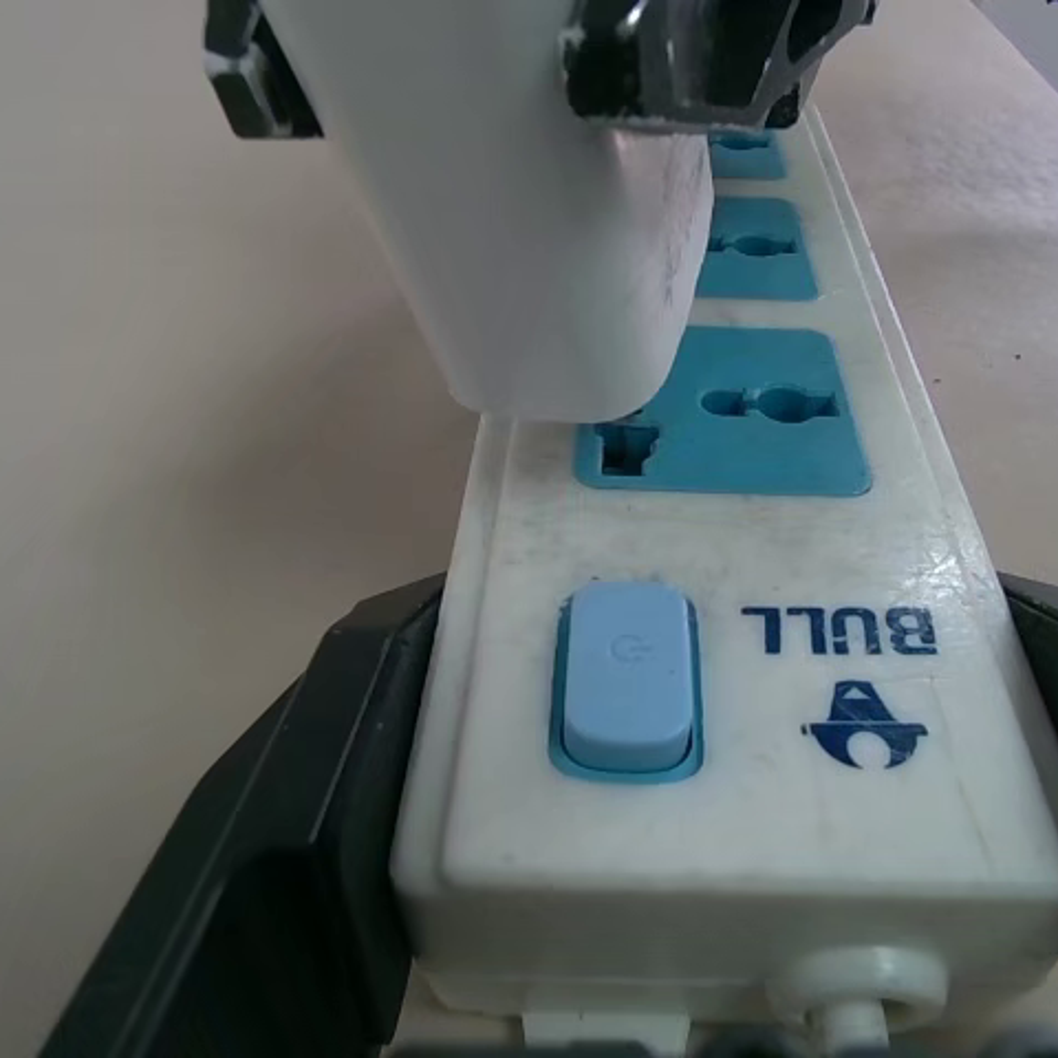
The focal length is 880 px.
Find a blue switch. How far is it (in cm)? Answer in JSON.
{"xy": [627, 726], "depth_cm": 6.8}
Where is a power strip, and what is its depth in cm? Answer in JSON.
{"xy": [871, 854], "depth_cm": 6.6}
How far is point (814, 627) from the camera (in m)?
0.08
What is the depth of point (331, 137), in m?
0.06
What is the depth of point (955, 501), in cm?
9.5
